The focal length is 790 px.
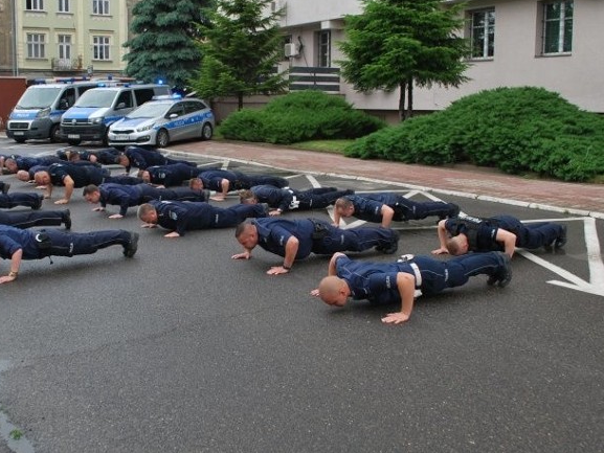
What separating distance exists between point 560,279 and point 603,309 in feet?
3.35

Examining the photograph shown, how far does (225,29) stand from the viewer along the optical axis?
29716mm

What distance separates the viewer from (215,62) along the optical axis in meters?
29.6

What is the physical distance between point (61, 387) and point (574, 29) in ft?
69.6

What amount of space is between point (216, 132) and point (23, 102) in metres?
8.08

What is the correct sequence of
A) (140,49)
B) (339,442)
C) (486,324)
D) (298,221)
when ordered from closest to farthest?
1. (339,442)
2. (486,324)
3. (298,221)
4. (140,49)

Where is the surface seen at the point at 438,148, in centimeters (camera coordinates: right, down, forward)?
(312, -181, 1842)

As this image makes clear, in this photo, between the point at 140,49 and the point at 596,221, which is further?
the point at 140,49

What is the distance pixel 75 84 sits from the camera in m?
30.6

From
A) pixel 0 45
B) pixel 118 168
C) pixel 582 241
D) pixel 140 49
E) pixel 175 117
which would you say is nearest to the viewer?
pixel 582 241

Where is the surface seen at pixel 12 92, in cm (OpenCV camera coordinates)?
(-1373, -634, 3668)

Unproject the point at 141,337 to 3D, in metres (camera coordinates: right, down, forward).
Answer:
(-1.22, 0.84, 6.01)

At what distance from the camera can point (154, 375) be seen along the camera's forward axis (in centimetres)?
517

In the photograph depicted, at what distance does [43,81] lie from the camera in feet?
110

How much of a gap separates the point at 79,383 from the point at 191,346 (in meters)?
0.97

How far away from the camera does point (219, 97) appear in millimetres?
31256

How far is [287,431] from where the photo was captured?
431 centimetres

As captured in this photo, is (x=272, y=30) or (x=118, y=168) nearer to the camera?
(x=118, y=168)

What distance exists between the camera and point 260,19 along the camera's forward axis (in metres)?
30.6

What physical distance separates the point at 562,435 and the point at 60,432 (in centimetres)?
268

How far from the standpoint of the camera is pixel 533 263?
8.51 meters

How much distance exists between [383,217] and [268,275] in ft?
7.60

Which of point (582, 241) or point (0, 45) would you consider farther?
point (0, 45)
